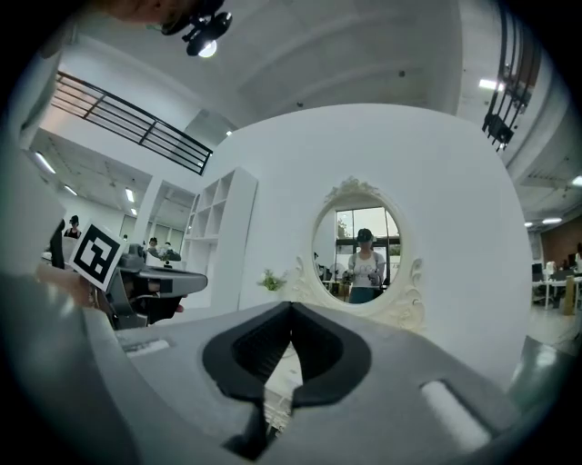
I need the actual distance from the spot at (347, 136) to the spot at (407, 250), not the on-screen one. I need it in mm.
~857 millimeters.
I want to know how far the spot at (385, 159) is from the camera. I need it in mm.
~655 millimeters.
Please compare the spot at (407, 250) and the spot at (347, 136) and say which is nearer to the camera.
The spot at (407, 250).
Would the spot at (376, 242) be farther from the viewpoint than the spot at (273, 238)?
No.
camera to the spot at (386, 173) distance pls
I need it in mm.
~633 millimeters.
